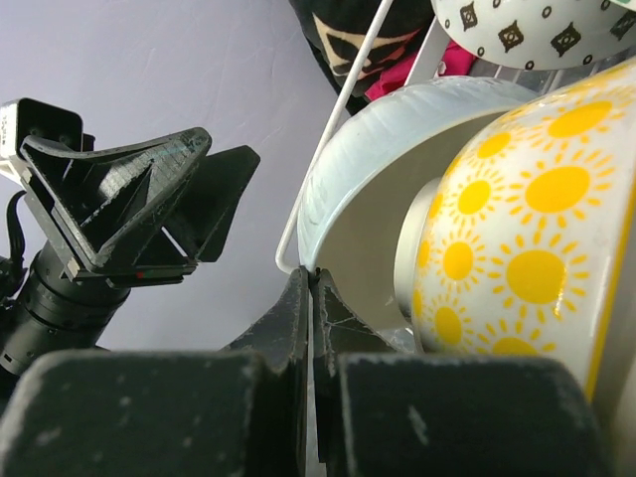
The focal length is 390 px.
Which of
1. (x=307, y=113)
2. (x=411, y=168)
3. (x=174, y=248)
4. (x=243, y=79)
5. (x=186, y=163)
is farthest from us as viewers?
(x=307, y=113)

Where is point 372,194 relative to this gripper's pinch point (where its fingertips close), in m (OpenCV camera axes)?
(0.023, -0.034, 0.001)

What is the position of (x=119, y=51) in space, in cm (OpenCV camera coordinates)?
(-27.5, -26.2, 53.3)

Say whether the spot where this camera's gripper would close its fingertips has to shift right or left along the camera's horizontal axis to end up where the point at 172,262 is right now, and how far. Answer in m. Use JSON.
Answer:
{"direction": "left", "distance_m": 0.084}

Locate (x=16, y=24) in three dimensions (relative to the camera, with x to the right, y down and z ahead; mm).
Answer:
(-386, -276, 493)

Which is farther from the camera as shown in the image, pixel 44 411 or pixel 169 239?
pixel 169 239

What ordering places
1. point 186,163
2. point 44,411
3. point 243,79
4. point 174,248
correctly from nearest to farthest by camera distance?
point 44,411
point 186,163
point 174,248
point 243,79

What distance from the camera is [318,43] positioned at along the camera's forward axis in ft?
1.58

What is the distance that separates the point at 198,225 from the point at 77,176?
0.07m

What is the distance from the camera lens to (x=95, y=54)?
527mm

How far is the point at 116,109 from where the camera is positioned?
21.75 inches

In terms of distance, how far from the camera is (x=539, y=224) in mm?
67

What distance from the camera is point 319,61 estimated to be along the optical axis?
1.976 feet

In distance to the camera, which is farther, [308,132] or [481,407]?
[308,132]

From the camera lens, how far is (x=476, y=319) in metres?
0.08

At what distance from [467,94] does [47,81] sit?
23.54 inches

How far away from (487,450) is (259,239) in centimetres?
64.8

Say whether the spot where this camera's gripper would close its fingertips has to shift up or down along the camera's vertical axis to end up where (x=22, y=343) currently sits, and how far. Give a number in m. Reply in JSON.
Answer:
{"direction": "down", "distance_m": 0.048}

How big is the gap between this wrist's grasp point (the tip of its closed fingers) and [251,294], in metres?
0.56

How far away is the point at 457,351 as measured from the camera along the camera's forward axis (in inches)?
3.25

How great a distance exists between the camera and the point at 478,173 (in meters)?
0.09

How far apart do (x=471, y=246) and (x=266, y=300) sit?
0.65 m

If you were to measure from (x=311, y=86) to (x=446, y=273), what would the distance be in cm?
59.1

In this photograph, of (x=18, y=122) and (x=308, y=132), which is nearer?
(x=18, y=122)

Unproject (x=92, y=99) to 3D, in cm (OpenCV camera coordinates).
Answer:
(-31.6, -19.7, 54.1)

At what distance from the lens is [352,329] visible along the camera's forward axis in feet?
0.29

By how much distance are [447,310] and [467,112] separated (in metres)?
0.06
